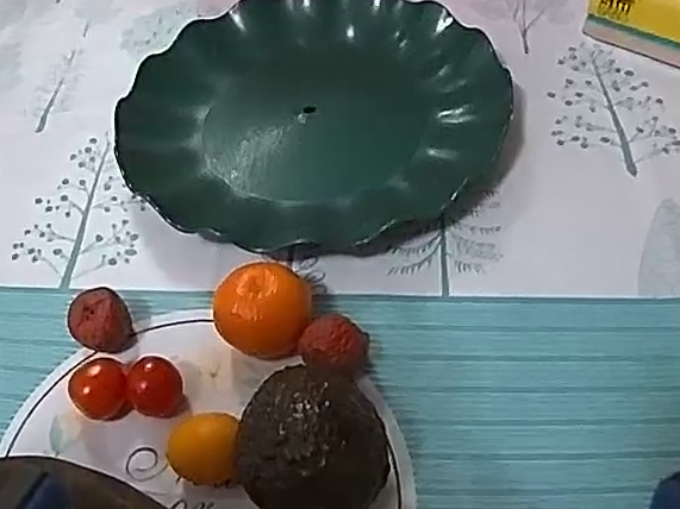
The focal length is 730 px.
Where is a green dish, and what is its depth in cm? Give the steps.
Pixel: (328, 118)
Endpoints: (116, 122), (512, 111)
Apparent size = sqrt((512 - 116)**2 + (122 - 111)**2) = 396 px
True size ~ 23.8 cm
Distance from the camera = focal length * true size / apparent size = 730 * 23.8 / 396 = 43.9 cm
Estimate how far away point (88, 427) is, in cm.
32.6
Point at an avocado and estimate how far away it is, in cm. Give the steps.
Pixel: (313, 451)
Endpoints: (237, 434), (391, 462)
Apparent size = sqrt((391 - 237)**2 + (462 - 434)**2) = 157 px
True size ~ 5.9 cm
Distance from the camera = focal length * true size / apparent size = 730 * 5.9 / 157 = 27.4 cm
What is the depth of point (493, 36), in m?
0.489
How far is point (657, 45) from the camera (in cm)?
45.6
